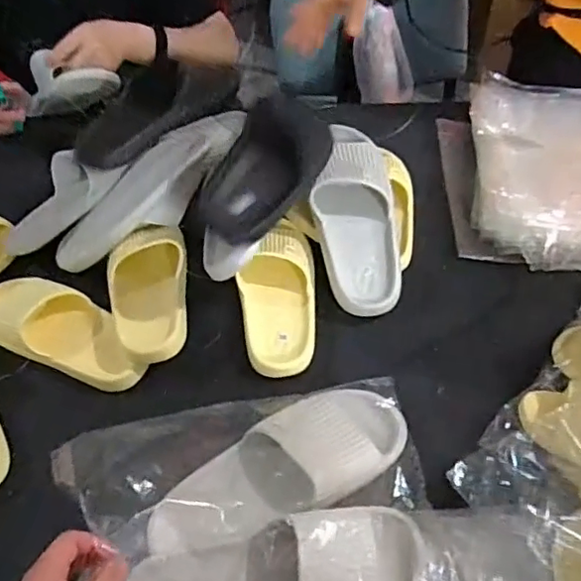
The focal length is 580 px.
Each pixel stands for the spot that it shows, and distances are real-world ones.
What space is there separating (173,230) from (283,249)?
153mm

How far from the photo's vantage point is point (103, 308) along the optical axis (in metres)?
0.763

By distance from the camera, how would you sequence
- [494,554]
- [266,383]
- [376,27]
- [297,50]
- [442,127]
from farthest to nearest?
[376,27] → [442,127] → [297,50] → [266,383] → [494,554]

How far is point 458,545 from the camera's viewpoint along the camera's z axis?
0.580 metres

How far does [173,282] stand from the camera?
0.763m

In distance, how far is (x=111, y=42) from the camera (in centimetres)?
88.9

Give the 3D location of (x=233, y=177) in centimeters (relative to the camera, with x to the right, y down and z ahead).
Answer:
(-6.5, -12.9, 66.7)

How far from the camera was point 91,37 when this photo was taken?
0.863 meters

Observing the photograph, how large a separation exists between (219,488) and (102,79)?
0.632 meters

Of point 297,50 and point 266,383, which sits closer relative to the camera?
point 266,383

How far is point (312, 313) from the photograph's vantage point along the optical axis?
0.736m

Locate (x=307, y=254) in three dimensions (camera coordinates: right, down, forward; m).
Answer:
(0.023, -0.048, 0.781)

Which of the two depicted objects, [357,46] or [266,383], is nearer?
[266,383]

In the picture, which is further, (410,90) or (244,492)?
(410,90)

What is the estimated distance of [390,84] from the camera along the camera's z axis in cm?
147.2

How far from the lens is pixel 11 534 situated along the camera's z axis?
630 millimetres

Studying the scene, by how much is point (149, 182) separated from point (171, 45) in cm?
34.3

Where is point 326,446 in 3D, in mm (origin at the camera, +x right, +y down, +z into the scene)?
(37, 160, 597)

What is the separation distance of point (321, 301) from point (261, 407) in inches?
7.20

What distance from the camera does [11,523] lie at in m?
0.632

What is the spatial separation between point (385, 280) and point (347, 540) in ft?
1.097

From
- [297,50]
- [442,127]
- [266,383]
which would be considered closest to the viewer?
[266,383]

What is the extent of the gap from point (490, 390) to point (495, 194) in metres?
0.266
